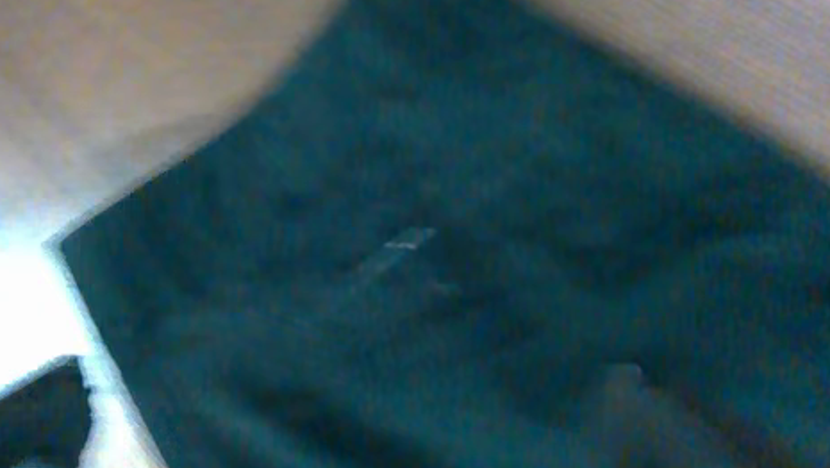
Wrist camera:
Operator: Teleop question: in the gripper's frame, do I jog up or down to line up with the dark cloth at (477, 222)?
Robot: Go down.
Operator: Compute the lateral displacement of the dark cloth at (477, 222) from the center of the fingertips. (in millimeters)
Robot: Looks like 54 millimeters right.
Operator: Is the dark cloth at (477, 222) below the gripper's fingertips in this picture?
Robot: No.
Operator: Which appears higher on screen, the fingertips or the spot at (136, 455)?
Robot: The fingertips are higher in the frame.
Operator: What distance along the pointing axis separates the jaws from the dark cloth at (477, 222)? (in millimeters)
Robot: Close to 143 millimeters.
